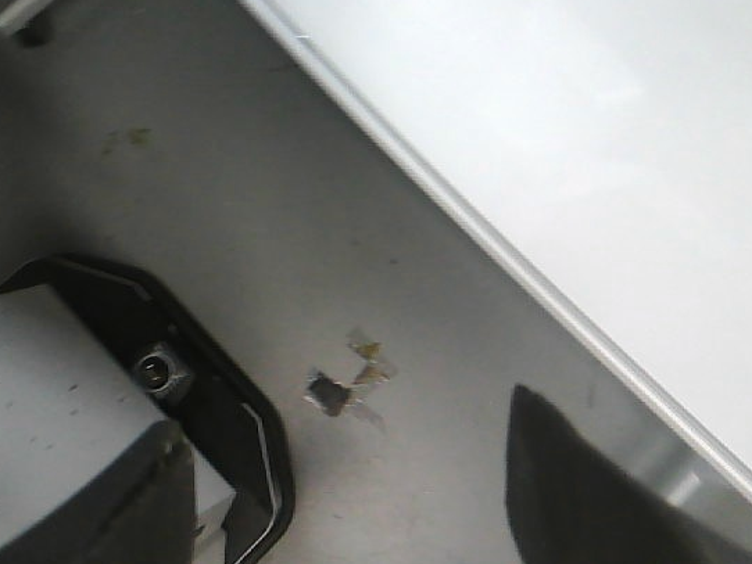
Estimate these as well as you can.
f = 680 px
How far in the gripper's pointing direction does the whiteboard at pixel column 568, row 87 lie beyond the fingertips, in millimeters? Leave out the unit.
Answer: 249
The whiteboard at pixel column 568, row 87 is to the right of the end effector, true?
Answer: Yes
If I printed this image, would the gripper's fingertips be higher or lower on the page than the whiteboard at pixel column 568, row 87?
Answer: Lower
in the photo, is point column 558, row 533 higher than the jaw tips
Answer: No
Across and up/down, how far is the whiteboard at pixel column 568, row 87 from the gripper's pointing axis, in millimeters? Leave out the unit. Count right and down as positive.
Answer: [105, -41]
